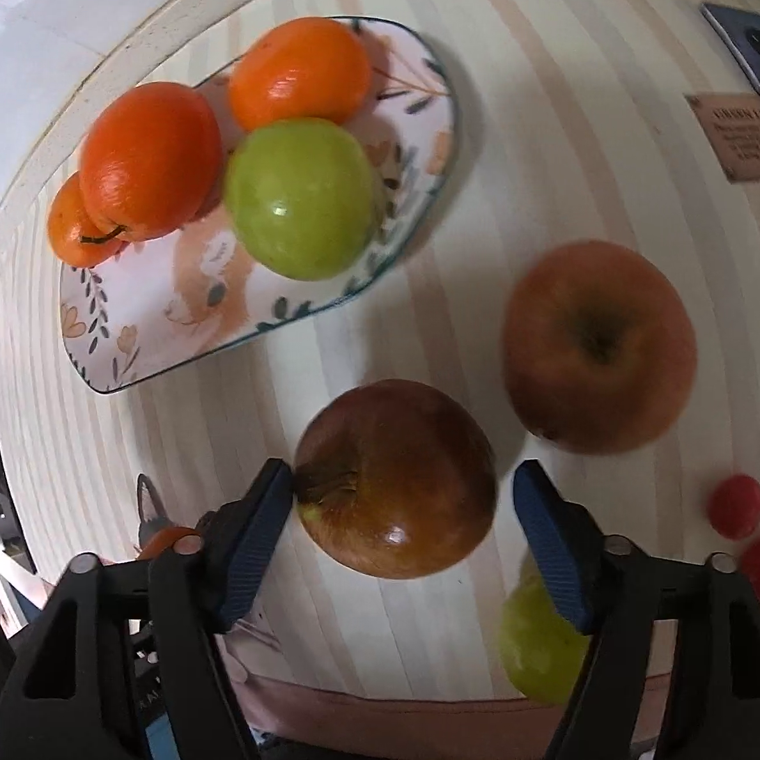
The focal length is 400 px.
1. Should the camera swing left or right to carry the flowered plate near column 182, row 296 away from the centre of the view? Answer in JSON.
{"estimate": "right"}
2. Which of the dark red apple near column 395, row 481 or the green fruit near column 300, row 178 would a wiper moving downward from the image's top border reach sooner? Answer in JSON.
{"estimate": "the green fruit"}
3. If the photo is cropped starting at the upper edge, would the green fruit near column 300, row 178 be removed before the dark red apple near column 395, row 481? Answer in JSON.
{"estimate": "yes"}
